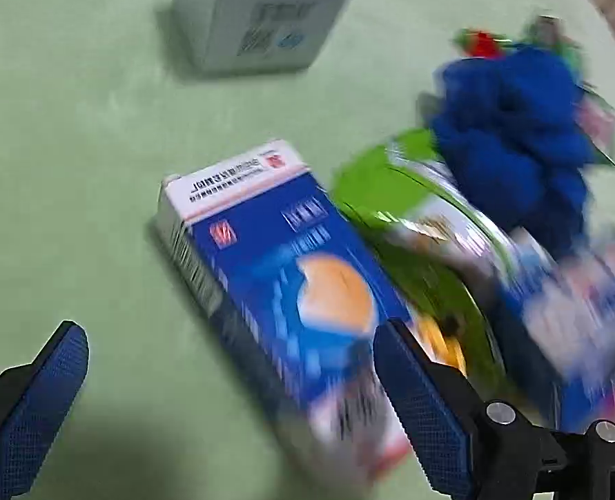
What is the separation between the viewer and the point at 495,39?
0.32 m

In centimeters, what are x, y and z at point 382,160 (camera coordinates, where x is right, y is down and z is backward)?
(3.1, -3.5, -16.7)

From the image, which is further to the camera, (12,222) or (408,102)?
(408,102)

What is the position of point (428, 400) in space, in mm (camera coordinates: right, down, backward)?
(28, 33, -87)

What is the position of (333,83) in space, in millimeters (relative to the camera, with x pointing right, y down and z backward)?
(16, -89, -217)

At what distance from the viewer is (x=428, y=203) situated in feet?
0.53

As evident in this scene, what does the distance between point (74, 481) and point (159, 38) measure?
0.649ft

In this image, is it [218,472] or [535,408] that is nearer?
[218,472]

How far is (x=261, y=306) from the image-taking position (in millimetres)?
127

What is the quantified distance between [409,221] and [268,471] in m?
0.10

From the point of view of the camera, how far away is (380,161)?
6.54 inches

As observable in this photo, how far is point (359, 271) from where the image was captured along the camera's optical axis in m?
0.14

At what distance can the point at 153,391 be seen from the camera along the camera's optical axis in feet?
0.43

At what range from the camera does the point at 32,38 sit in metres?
0.15

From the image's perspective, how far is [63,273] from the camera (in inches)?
5.14

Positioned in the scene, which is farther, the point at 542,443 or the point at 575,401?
the point at 575,401

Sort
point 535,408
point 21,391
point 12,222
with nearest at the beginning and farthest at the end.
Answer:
point 21,391 < point 12,222 < point 535,408

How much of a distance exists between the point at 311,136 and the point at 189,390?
0.13m

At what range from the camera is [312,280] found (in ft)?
0.45

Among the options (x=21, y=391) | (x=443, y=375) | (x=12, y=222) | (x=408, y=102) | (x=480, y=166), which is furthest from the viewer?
(x=408, y=102)

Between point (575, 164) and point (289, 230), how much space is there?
14.5cm

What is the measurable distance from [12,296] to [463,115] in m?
0.23

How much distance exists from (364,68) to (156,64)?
0.401 feet
